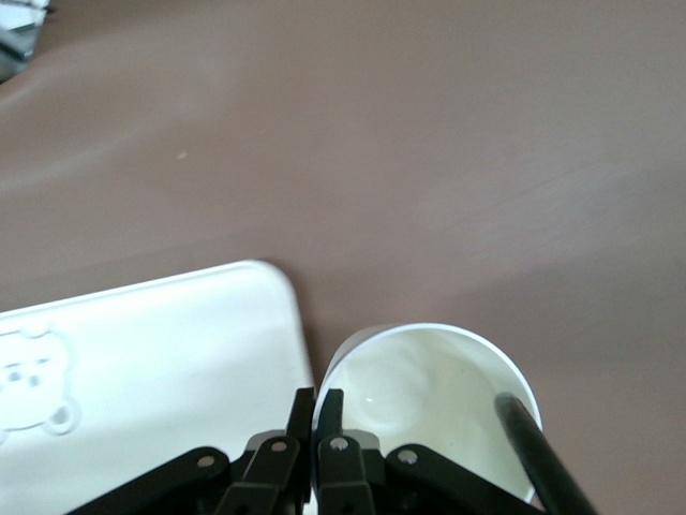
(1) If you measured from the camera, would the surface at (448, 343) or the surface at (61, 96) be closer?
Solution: surface at (448, 343)
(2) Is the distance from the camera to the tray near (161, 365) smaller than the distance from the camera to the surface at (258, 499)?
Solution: no
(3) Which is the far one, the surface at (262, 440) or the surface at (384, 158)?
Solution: surface at (384, 158)
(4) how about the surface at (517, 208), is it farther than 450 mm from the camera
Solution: no
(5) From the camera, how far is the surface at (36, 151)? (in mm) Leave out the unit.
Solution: 325
